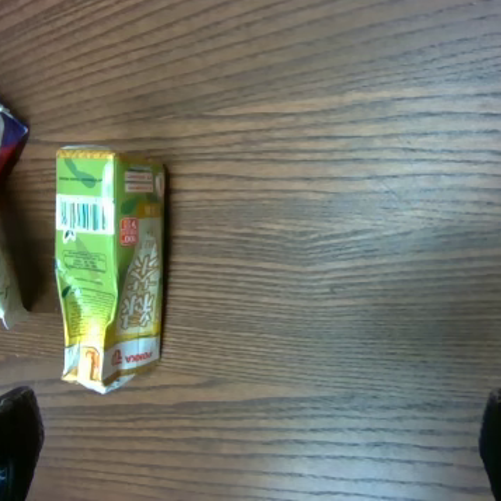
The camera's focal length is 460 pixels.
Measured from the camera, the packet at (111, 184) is 236 millimetres away.
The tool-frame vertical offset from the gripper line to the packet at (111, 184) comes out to 2 millimetres up.
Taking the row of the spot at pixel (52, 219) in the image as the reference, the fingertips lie below it.
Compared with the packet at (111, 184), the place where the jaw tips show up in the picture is lower.
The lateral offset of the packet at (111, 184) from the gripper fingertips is 77 millimetres left.
